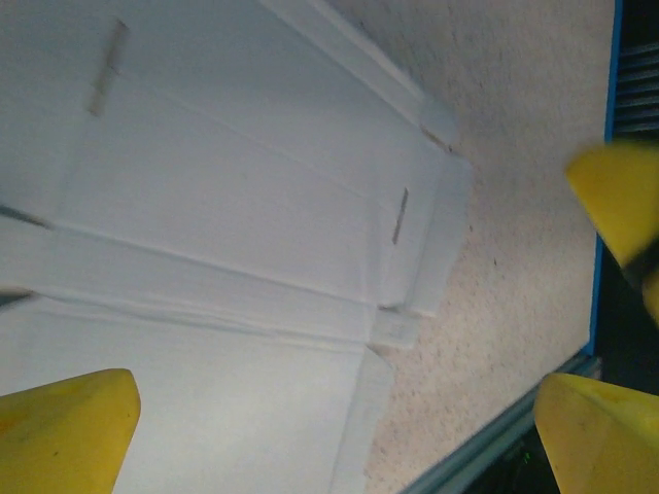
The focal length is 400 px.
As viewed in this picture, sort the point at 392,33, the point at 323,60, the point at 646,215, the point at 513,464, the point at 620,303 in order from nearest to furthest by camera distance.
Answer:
the point at 646,215
the point at 323,60
the point at 392,33
the point at 513,464
the point at 620,303

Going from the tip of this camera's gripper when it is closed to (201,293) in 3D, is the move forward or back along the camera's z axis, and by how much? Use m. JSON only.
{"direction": "forward", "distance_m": 0.101}

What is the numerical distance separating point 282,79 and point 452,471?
14.59 inches

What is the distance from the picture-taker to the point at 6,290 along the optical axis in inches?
5.71

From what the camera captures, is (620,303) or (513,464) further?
(620,303)

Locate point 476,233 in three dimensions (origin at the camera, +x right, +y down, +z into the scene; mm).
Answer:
(131, -12, 357)

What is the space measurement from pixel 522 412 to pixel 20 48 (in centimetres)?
53.7

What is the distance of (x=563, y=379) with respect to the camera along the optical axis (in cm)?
8.4

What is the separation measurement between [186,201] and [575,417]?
0.166m

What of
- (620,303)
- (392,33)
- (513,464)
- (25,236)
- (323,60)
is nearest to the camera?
(25,236)

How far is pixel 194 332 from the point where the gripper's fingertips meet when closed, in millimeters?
121

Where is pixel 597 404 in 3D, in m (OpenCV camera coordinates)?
(0.049, 0.029, 0.072)

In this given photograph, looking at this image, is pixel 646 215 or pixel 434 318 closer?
pixel 646 215

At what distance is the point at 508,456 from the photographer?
1.469 ft

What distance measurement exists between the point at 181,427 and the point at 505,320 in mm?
335

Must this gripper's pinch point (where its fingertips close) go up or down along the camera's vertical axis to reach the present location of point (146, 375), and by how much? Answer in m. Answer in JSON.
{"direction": "down", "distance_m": 0.024}

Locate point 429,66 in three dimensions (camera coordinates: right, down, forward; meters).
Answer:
(0.073, -0.132, 0.291)

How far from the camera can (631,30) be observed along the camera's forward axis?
58.3 centimetres

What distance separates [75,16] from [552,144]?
461 mm

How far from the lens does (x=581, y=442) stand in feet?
0.252

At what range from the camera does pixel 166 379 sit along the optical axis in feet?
0.613

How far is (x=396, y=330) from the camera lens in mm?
296

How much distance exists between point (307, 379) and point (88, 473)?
0.175 m

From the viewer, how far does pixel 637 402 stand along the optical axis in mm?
73

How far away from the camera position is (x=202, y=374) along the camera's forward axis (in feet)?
0.651

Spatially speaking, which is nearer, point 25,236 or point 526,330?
point 25,236

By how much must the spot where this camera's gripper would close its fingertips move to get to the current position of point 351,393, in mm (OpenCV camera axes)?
(14, 66, 178)
